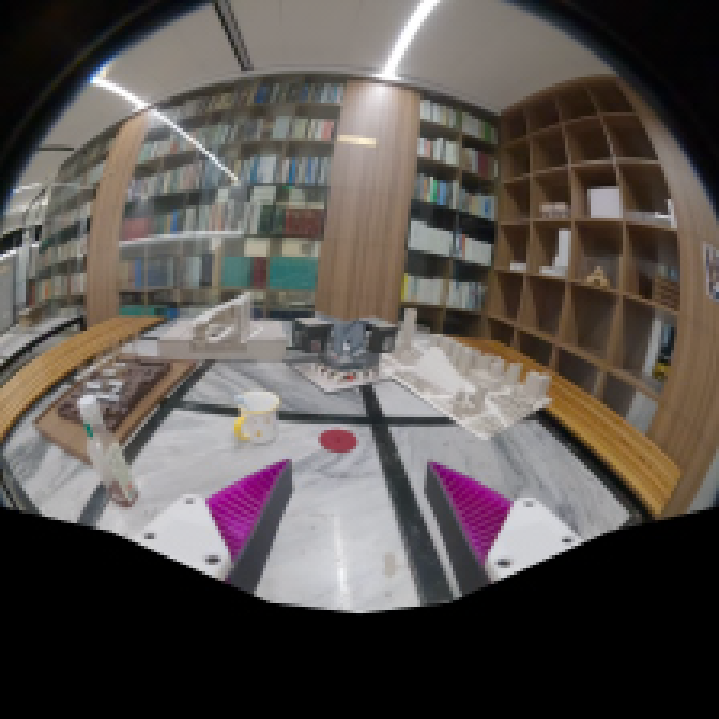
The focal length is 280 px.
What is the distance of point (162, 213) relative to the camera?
1.95 meters

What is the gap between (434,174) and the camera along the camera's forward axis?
243.4 centimetres

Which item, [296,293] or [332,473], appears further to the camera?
[296,293]

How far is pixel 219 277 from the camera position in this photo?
7.440ft

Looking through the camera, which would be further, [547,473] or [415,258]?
[415,258]

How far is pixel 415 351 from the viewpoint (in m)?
1.41

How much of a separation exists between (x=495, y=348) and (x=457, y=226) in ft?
4.99

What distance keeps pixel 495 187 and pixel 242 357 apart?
9.550 ft

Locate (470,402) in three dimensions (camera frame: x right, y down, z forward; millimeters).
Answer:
(351, 141, 840)

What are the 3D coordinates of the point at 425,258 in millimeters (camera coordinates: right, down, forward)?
(690, -1059, 2786)

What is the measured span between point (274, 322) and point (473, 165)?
250.2cm

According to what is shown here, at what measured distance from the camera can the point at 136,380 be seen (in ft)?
2.04

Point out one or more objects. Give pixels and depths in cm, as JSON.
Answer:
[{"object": "pale marble table", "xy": [322, 531], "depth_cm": 38.7}, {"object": "small yellowish cup", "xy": [258, 415], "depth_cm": 55.1}]

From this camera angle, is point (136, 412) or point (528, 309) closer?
point (136, 412)

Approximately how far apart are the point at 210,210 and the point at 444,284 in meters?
2.35

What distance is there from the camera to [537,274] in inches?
72.74

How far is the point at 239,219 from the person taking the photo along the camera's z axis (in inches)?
83.36

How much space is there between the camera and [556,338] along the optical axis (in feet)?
5.54
